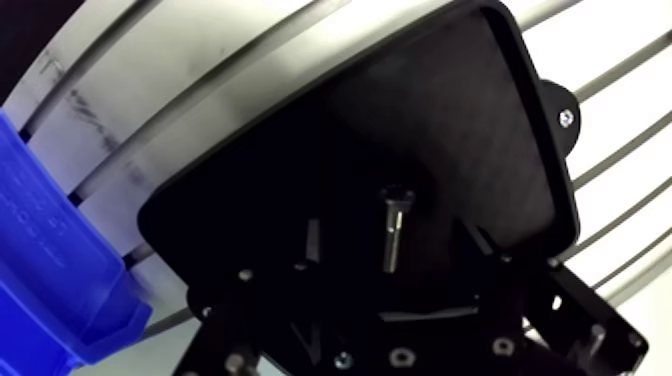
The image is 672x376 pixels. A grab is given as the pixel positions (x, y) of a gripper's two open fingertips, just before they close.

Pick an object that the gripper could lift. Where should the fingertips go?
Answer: [[337, 219], [441, 221]]

